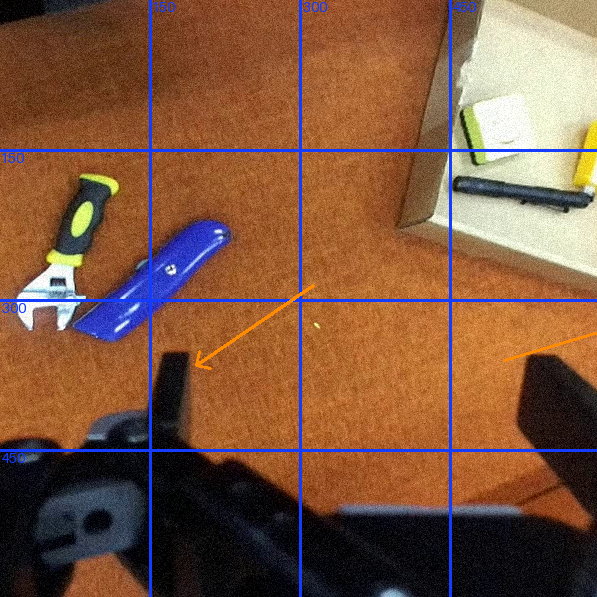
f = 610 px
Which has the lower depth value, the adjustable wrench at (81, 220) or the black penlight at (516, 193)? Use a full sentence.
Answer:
Of the black penlight at (516, 193) and the adjustable wrench at (81, 220), the one nearer the lens is the adjustable wrench.
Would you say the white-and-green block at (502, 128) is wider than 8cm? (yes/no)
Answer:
no
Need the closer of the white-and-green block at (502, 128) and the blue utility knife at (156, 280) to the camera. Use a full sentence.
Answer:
Measured from the camera, the closer of the white-and-green block at (502, 128) and the blue utility knife at (156, 280) is the blue utility knife.
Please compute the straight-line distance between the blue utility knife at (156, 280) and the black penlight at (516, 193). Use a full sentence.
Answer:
The real-world distance between the blue utility knife at (156, 280) and the black penlight at (516, 193) is approximately 32.0cm.
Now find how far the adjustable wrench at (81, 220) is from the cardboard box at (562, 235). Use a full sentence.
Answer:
The cardboard box at (562, 235) and the adjustable wrench at (81, 220) are 42.5cm apart.
